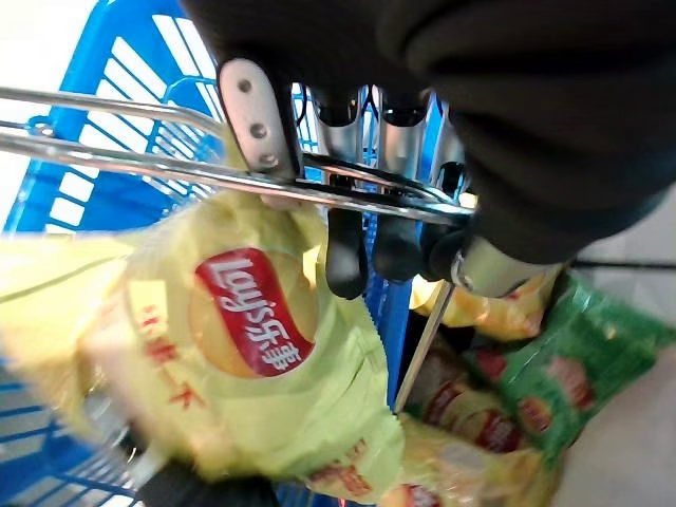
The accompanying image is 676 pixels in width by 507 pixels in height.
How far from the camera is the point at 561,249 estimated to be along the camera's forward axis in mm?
71

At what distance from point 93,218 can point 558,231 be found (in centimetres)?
31.6

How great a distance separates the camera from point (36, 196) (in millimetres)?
226

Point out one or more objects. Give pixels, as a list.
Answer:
- green snack packet (570,358)

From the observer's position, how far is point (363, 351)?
0.146 meters

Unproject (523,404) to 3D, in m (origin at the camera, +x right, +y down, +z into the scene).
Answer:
(0.224, 0.166, 0.419)

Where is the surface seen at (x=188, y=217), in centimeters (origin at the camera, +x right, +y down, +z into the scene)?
(-5.8, -2.1, 12.3)

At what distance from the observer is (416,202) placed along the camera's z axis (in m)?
0.111

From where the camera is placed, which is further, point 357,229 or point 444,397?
point 444,397

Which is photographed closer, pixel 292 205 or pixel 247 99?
pixel 247 99

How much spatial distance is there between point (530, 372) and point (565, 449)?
91 mm

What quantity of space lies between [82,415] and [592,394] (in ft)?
1.599

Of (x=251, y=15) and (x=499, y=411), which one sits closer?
(x=251, y=15)

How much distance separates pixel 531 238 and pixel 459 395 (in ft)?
1.430

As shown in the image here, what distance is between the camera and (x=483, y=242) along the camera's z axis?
0.084 meters

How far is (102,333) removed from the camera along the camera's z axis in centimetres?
13.1

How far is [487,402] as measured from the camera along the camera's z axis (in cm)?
44.1

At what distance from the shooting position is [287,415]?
13.2cm
